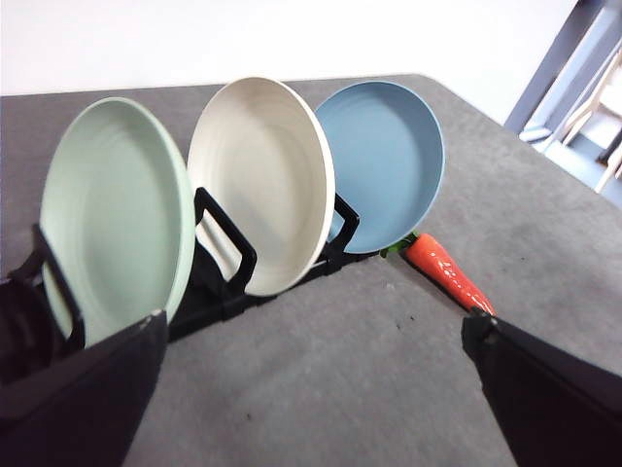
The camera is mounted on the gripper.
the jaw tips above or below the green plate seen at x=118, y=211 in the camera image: Below.
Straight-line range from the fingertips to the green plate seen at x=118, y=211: 11.9 inches.
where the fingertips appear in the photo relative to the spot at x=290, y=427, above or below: Above.
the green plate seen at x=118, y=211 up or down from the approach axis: Down.
